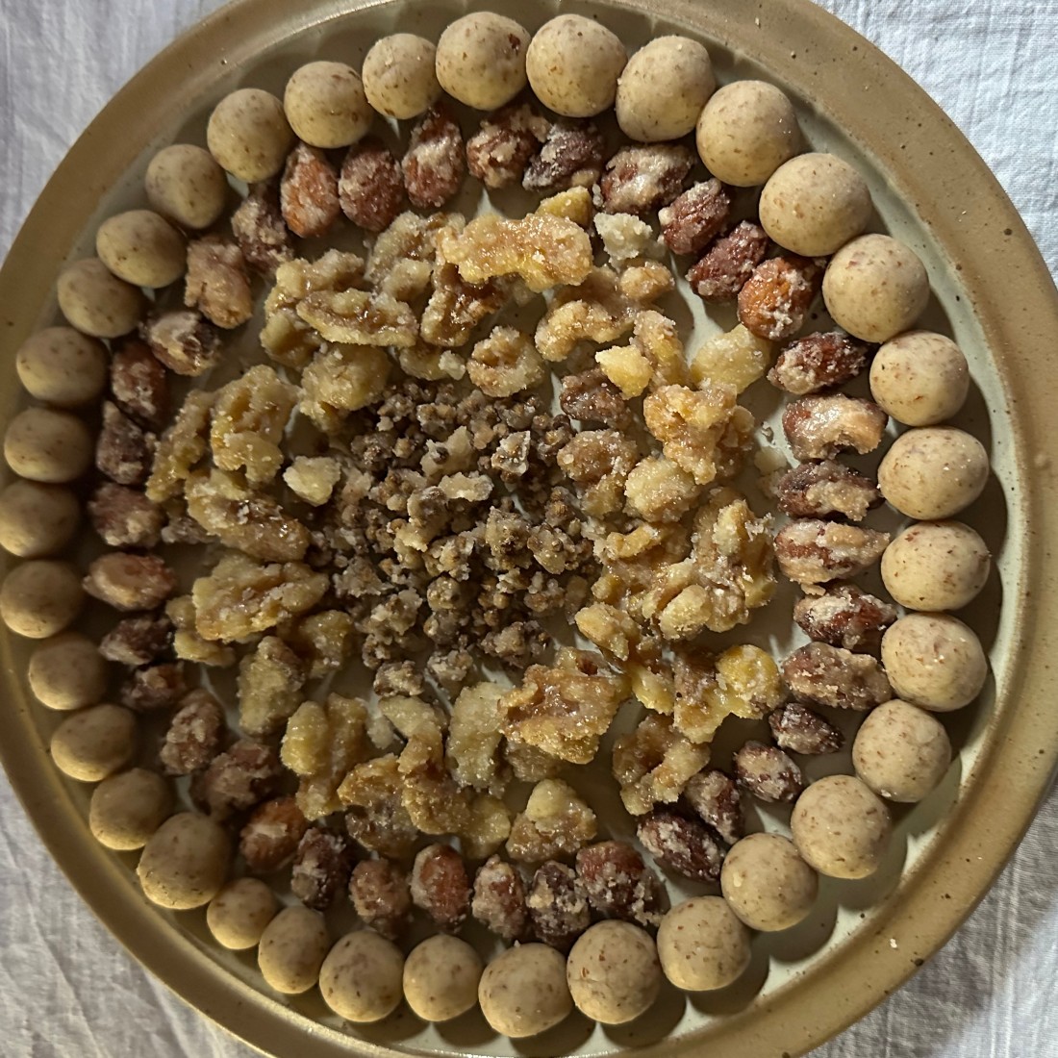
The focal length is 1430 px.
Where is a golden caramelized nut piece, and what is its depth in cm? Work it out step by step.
Pixel: (520, 250)
Edge pixels: (438, 244), (591, 253)
Size in the image = √((591 − 438)² + (253 − 244)²) = 153 px
Real size ≈ 3.6 cm
Distance from the camera = focal length × real size ÷ size in the image = 1430 × 3.6 ÷ 153 = 33.6 cm
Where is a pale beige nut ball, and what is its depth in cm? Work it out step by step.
Pixel: (933, 472)
Edge pixels: (878, 486), (987, 459)
Size in the image = √((987 − 878)² + (486 − 459)²) = 112 px
Real size ≈ 2.5 cm
Distance from the camera = focal length × real size ÷ size in the image = 1430 × 2.5 ÷ 112 = 31.9 cm
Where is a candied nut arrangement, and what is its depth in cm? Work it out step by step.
Pixel: (489, 522)
Edge pixels: (437, 1019), (526, 34)
Size in the image = √((526 − 437)² + (1019 − 34)²) = 989 px
Real size ≈ 24.0 cm
Distance from the camera = focal length × real size ÷ size in the image = 1430 × 24.0 ÷ 989 = 34.7 cm
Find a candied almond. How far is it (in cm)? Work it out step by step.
Pixel: (836, 677)
Edge pixels: (783, 666), (892, 690)
Size in the image = √((892 − 783)² + (690 − 666)²) = 112 px
Real size ≈ 2.6 cm
Distance from the camera = focal length × real size ÷ size in the image = 1430 × 2.6 ÷ 112 = 33.2 cm
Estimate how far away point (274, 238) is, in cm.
35.1
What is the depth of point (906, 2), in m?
0.358
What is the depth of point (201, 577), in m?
0.362
